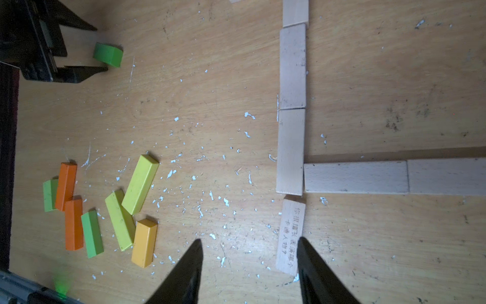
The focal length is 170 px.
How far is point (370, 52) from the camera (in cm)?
17.8
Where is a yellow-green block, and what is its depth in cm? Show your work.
Location: (147, 165)
Endpoints: (128, 212), (150, 157)
Apparent span = sqrt((150 - 128)**2 + (212 - 157)**2) = 59 px
Physical span ~ 9.3 cm
Depth = focal length * physical span / apparent span = 170 * 9.3 / 59 = 26.8 cm
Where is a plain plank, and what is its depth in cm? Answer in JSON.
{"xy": [377, 177], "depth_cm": 16.0}
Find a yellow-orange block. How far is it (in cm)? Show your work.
Location: (145, 231)
Endpoints: (134, 241), (154, 244)
Apparent span = sqrt((154 - 134)**2 + (244 - 241)**2) = 20 px
Physical span ~ 3.2 cm
Depth = focal length * physical span / apparent span = 170 * 3.2 / 20 = 27.2 cm
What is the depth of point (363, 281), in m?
0.172
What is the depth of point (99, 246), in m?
0.311
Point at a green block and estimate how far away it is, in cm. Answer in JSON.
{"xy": [92, 232], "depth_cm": 30.8}
